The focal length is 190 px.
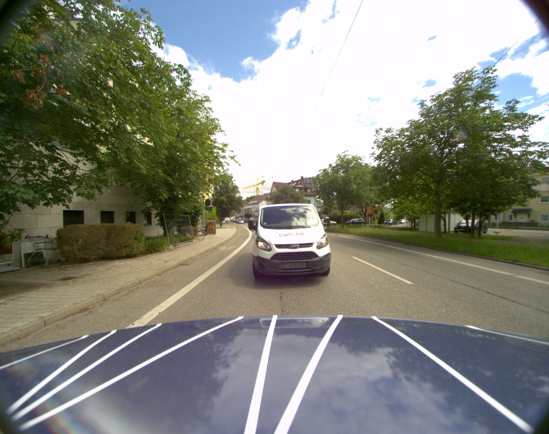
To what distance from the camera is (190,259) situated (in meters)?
8.47

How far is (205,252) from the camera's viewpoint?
33.1ft

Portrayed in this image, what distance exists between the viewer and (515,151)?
8.12 meters

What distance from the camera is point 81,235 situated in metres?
7.22

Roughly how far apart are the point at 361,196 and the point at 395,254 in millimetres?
12276

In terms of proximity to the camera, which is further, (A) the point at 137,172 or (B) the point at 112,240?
(B) the point at 112,240

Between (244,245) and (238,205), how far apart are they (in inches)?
893

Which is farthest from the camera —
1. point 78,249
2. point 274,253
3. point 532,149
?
point 532,149

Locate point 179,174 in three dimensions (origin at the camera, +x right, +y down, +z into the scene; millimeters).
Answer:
(-5629, -2617, 11236)

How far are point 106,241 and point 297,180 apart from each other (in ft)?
176

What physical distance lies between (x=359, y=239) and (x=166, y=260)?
41.8ft

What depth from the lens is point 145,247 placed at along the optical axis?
927 centimetres

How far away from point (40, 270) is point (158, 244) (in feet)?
12.4

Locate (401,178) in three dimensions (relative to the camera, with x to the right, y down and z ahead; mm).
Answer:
(8662, -2782, 13293)

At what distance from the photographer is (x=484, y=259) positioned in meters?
7.41

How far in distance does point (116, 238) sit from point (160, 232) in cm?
700

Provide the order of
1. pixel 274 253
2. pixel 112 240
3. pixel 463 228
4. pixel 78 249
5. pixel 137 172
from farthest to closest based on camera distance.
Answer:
pixel 463 228
pixel 112 240
pixel 78 249
pixel 137 172
pixel 274 253

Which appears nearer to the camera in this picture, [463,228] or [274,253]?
[274,253]

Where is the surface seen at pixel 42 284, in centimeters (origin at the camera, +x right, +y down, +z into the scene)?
(-645, 181, 533)

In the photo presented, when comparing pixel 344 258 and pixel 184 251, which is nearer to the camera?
pixel 344 258

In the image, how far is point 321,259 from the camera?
4.34m

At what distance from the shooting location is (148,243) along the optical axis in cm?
969

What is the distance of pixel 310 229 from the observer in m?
5.17
